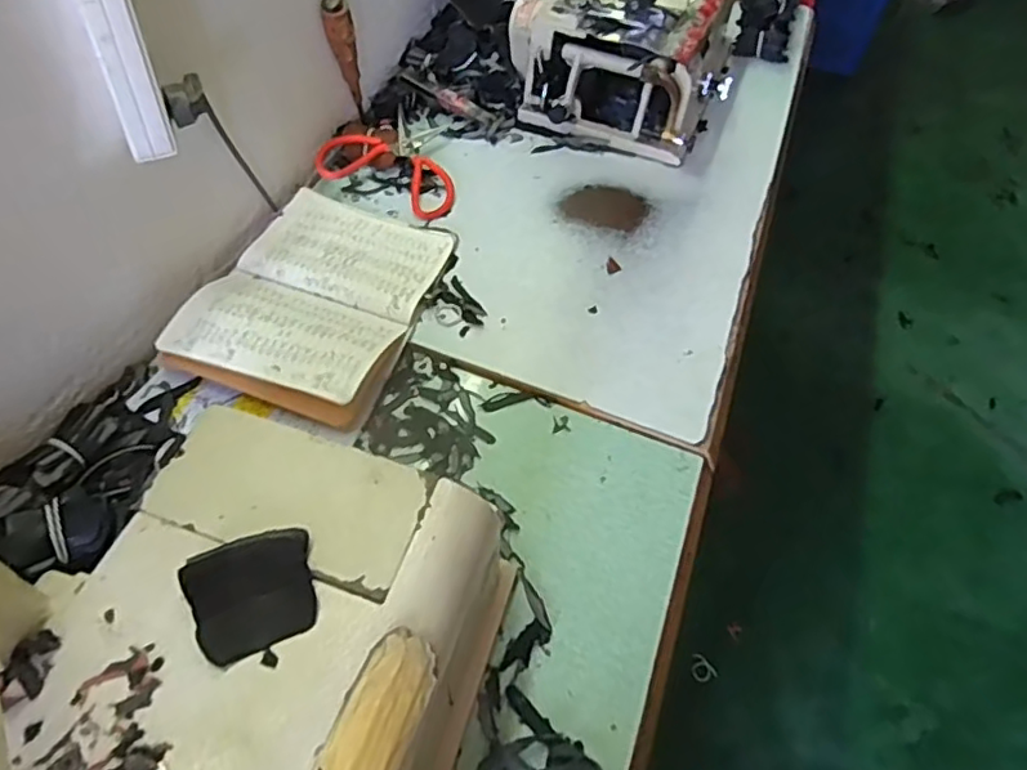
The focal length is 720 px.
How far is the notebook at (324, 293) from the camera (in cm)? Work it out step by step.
Opposite edges: (353, 206), (252, 397)
Real size parallel to the image plane ≈ 22.7 cm
Apparent size = √((353 − 252)² + (397 − 206)²) = 216 px
Distance = focal length × real size / apparent size = 720 × 22.7 / 216 = 75.7 cm
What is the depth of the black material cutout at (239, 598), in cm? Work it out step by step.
Opposite edges: (191, 616), (313, 575)
Real size parallel to the image plane ≈ 7.7 cm
Apparent size = √((313 − 191)² + (616 − 575)²) = 129 px
Distance = focal length × real size / apparent size = 720 × 7.7 / 129 = 43.0 cm
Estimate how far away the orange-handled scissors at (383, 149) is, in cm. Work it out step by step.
Opposite edges: (320, 145), (455, 204)
Real size parallel to the image plane ≈ 18.6 cm
Apparent size = √((455 − 320)² + (204 − 145)²) = 147 px
Distance = focal length × real size / apparent size = 720 × 18.6 / 147 = 91.1 cm
